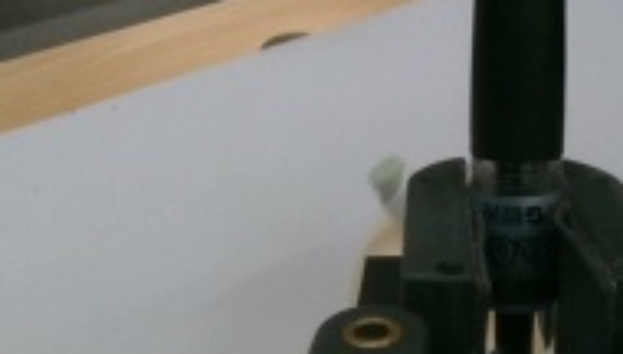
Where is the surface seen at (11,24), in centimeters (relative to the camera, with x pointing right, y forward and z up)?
(-61.8, 162.3, 32.1)

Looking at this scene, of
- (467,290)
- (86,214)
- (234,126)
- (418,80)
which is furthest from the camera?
(418,80)

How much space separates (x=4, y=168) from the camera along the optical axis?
0.37 meters

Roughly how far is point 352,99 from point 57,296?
18.5cm

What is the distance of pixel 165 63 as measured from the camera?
1.561ft

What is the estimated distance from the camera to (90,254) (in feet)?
1.08

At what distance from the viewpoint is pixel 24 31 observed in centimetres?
160.1

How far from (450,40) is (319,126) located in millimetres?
124

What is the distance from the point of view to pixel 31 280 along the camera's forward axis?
31.9 centimetres

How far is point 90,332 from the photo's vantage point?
0.30 metres

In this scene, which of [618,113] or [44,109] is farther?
[44,109]

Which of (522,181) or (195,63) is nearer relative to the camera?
(522,181)

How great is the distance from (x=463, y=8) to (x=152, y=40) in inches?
8.32

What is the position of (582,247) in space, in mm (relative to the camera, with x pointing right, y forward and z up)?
(32, 79, -8)

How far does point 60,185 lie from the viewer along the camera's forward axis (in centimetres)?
36.2

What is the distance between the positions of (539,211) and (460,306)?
0.02 m

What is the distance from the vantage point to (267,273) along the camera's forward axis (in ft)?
1.04

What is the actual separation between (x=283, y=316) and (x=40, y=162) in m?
0.15

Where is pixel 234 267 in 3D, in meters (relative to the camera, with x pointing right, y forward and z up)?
(-0.032, 0.322, -0.039)

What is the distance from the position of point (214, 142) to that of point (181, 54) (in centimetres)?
12.1

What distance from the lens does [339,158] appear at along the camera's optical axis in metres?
0.37

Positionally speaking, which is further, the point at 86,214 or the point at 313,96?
the point at 313,96

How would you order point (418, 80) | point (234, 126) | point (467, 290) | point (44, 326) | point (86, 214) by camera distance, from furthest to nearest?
point (418, 80) → point (234, 126) → point (86, 214) → point (44, 326) → point (467, 290)
